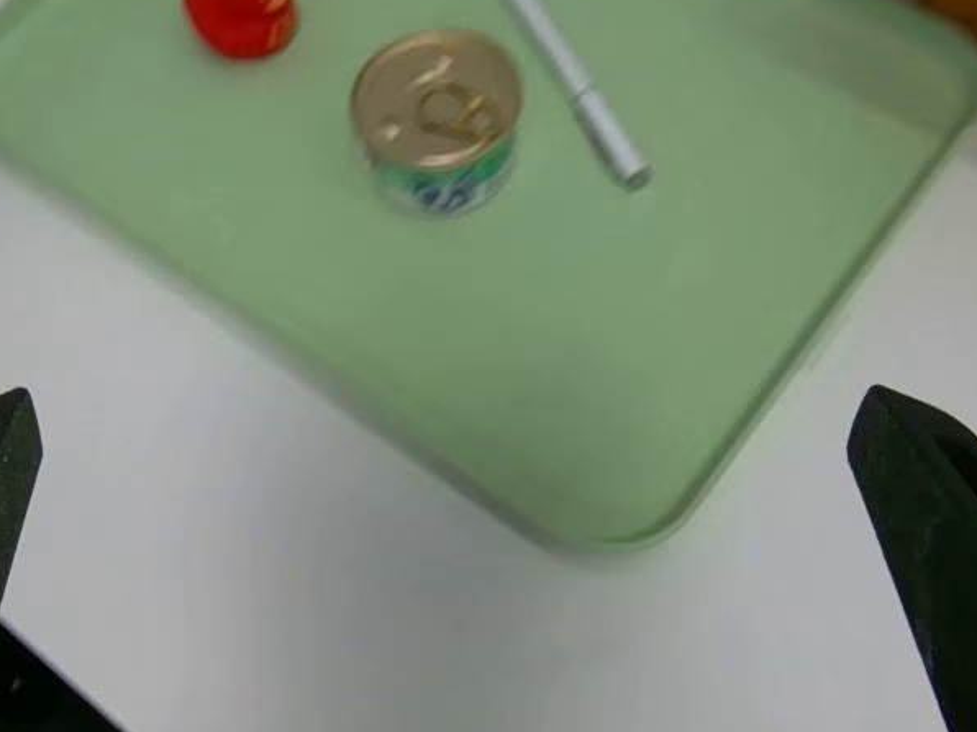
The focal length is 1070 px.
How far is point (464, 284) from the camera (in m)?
0.41
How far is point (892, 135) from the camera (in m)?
0.41
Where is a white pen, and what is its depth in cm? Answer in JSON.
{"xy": [592, 112], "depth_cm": 42.9}
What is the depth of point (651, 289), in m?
0.40
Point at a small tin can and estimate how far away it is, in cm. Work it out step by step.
Position in the image: (440, 87)
Edge pixels: (436, 30), (436, 213)
Size in pixels = 213 − 30 = 183 px
Real size ≈ 7.2 cm
Depth = focal length × real size / size in pixels = 1070 × 7.2 / 183 = 42.1 cm
